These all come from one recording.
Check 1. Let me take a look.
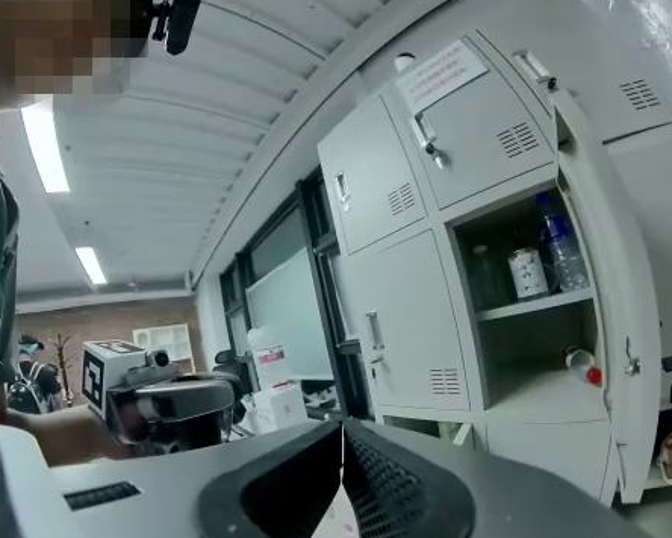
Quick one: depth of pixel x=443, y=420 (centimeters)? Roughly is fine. Roughly 43 cm from the viewpoint.
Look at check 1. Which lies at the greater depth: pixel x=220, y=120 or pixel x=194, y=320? Looks like pixel x=194, y=320.
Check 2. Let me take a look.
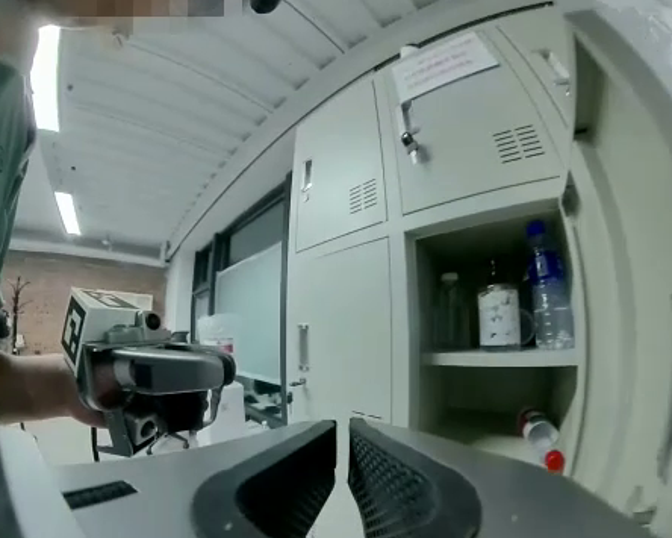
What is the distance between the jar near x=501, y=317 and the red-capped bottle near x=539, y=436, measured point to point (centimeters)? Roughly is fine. Roughly 26 cm.
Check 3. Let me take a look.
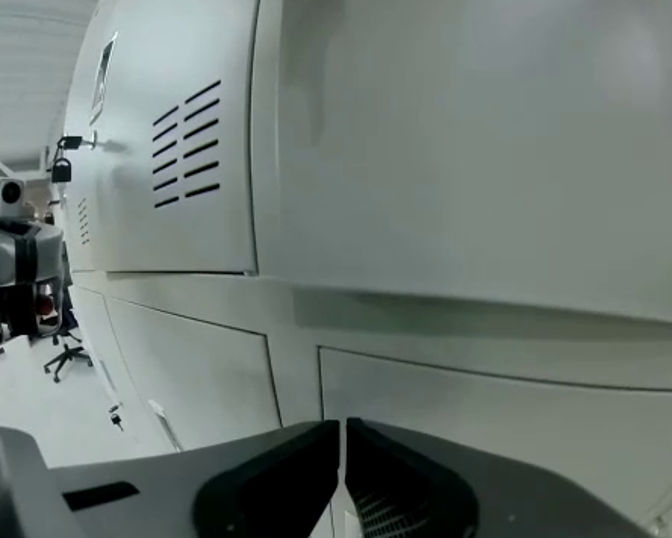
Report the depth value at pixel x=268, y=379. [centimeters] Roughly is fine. 12 cm, roughly.
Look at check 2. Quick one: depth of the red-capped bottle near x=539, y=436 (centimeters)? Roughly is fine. Close to 27 cm.
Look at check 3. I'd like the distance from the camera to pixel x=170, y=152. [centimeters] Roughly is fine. Pixel x=170, y=152 sits about 12 cm away.
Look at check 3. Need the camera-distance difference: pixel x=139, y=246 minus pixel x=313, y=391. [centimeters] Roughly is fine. Roughly 4 cm farther from the camera.
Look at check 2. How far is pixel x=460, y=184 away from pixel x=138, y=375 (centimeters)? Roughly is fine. Best guess: 45 cm.
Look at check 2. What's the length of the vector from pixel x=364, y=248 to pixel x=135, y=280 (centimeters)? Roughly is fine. I'd say 470 cm.
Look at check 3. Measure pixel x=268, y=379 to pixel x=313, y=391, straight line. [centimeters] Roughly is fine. It's about 3 cm.
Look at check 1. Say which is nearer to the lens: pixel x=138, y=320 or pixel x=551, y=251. Should be pixel x=551, y=251.
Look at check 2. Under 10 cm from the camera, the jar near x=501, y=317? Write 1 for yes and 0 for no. 0
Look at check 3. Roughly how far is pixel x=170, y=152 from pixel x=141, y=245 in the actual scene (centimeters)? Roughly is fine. That's roughly 8 cm.
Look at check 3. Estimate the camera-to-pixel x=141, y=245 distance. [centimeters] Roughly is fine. About 15 cm.
